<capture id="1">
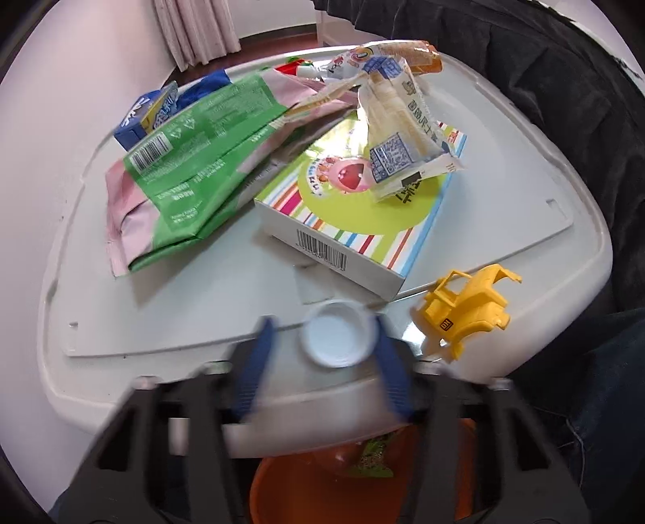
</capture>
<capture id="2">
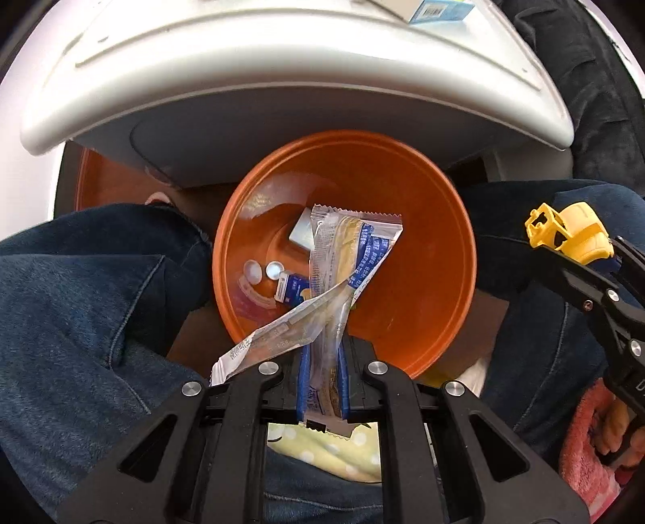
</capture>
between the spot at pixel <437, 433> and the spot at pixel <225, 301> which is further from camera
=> The spot at pixel <225, 301>.
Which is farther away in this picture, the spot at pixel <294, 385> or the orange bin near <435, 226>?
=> The orange bin near <435, 226>.
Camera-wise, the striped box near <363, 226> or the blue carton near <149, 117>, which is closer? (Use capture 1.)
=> The striped box.
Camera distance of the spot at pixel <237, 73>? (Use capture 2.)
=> Around 10.4 centimeters.
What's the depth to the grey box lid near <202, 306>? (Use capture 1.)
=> Around 13.5 centimeters.
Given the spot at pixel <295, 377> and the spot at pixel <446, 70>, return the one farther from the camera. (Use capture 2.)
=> The spot at pixel <446, 70>.
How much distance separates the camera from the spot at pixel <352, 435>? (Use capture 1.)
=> Around 10.4 centimeters.
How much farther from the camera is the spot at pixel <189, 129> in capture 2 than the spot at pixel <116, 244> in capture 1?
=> 7.7 centimeters.
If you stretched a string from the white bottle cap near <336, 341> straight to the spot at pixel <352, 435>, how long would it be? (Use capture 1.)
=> Around 5.2 centimeters.
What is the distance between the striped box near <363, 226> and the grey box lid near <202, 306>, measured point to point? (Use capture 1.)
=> Around 10.4 centimeters.
